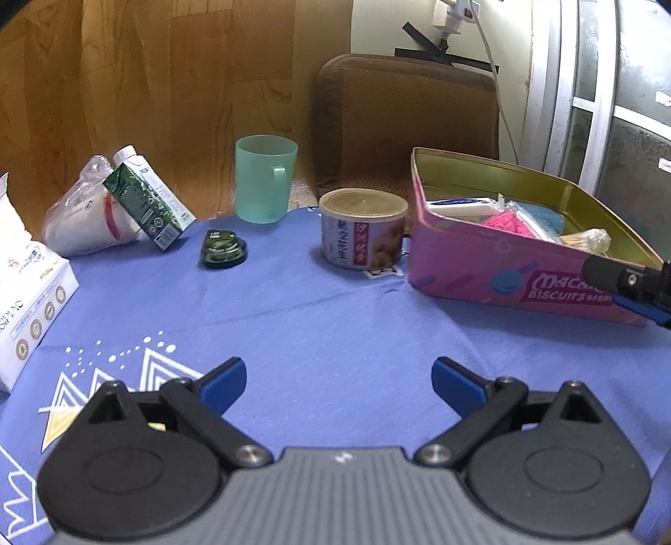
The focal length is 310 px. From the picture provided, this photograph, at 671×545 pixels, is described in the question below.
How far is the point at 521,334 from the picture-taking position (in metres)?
0.22

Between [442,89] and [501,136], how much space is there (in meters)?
0.21

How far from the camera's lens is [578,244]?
0.883 feet

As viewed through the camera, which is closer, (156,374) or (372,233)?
(156,374)

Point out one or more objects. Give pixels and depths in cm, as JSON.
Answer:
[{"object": "can", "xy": [363, 228], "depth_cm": 26.7}, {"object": "white plastic bag", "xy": [80, 218], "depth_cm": 28.8}, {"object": "teal cup", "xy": [264, 178], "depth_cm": 34.2}, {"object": "green carton", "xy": [147, 201], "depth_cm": 28.8}, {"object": "small dark green pouch", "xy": [222, 249], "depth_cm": 29.1}]

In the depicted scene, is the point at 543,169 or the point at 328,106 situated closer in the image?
the point at 328,106

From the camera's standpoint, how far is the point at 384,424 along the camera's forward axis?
16.0cm

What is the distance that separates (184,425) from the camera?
71 millimetres

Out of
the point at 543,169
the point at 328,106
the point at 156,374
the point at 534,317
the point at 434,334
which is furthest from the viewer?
the point at 543,169

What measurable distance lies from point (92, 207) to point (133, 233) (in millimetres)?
72

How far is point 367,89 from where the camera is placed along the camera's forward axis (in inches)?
15.56

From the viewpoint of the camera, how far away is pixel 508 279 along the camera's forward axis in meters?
0.23

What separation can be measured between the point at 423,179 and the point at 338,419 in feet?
1.42

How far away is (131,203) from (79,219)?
100mm

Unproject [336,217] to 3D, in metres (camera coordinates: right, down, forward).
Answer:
(-0.006, -0.062, 0.270)

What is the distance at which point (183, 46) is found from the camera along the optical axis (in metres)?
0.29

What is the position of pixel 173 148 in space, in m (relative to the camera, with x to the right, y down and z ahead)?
(-0.252, -0.207, 0.381)

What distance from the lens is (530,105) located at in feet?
1.64
